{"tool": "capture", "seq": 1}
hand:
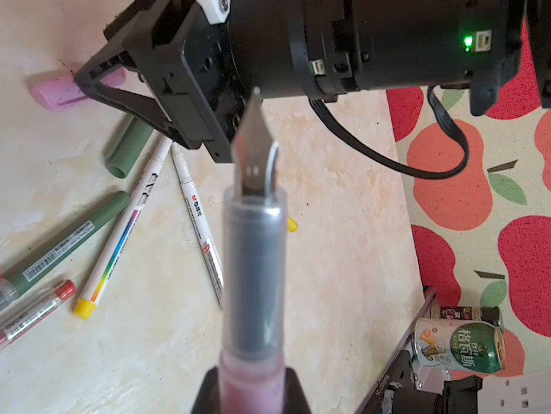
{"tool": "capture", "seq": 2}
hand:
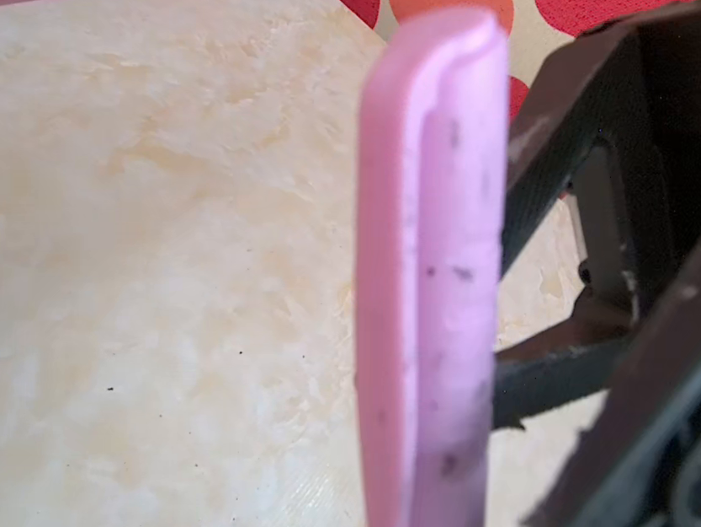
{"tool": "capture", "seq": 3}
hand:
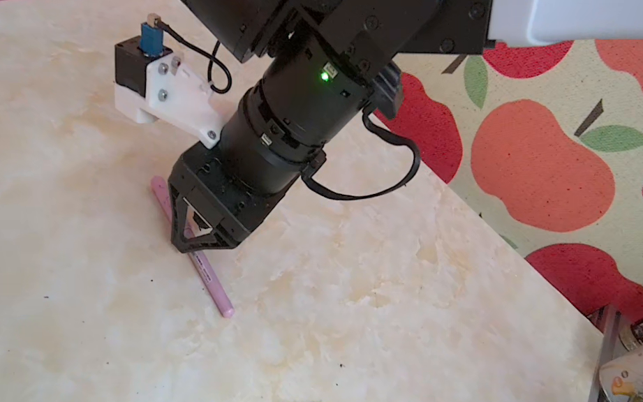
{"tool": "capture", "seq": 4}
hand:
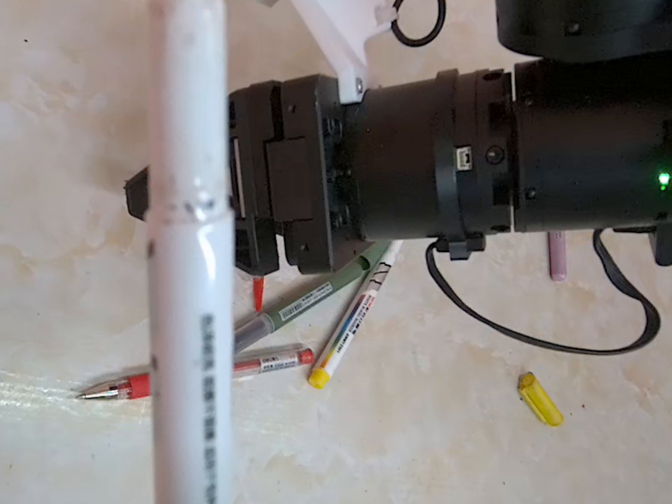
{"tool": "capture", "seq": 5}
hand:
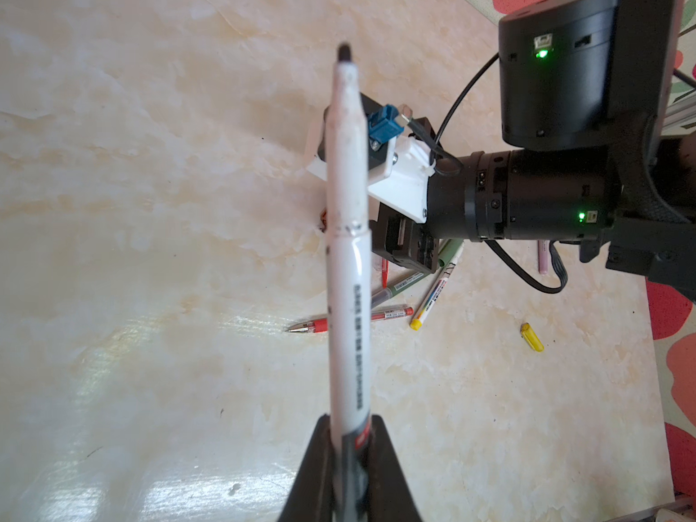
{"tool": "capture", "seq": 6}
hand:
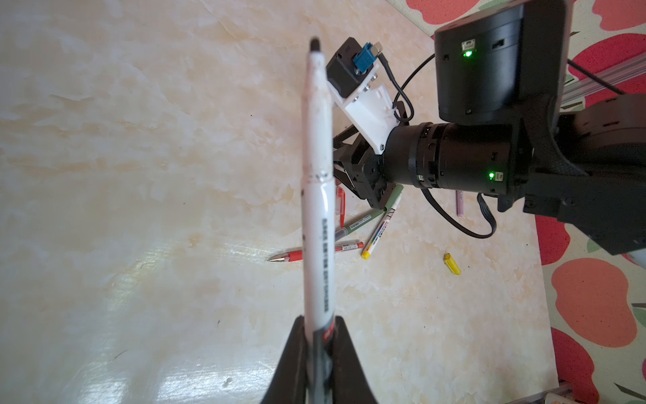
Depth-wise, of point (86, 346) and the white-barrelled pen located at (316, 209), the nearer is the white-barrelled pen located at (316, 209).
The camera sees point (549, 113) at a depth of 5.4 inches.
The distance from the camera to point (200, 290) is 8.8 inches.
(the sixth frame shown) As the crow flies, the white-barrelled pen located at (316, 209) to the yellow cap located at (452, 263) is 17.1 inches.
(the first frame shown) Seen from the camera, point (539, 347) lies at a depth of 28.6 inches.
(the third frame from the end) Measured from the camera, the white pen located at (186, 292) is 2.6 inches away.
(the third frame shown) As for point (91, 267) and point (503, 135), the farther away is point (503, 135).
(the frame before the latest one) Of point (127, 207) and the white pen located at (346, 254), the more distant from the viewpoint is point (127, 207).
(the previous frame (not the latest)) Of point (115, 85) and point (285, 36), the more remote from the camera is point (285, 36).
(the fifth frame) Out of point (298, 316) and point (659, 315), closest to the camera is point (298, 316).
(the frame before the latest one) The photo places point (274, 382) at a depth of 10.0 inches.
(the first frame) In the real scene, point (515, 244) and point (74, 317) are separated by 27.9 inches, point to point.
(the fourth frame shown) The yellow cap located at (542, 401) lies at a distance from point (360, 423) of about 6.5 inches.
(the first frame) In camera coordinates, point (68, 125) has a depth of 8.8 inches.
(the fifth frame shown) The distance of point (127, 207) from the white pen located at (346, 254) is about 9.1 inches.
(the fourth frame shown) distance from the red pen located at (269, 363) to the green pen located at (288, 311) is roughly 1.1 inches
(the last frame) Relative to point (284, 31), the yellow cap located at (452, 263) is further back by 3.0 inches.
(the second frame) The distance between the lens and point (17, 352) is 13.2 inches.
